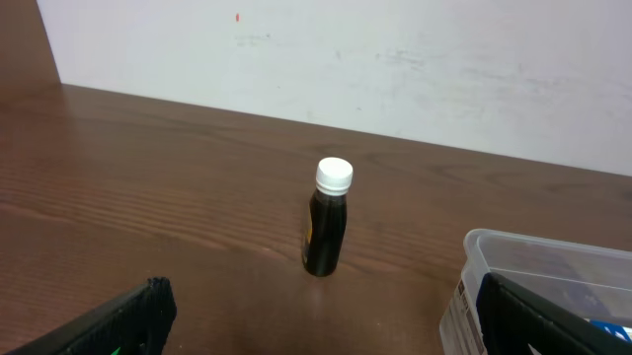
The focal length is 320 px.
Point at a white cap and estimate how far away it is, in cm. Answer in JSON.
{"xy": [334, 176], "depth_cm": 25.9}
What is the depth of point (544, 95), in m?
0.547
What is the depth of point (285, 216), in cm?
37.9
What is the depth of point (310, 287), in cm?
29.7
